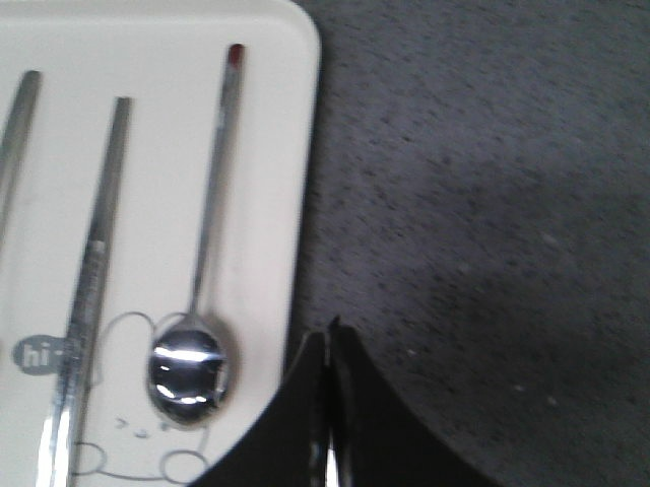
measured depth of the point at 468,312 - 21.6 centimeters
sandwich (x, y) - not visible
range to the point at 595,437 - 20.0 centimeters
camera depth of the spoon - 21.6 centimeters
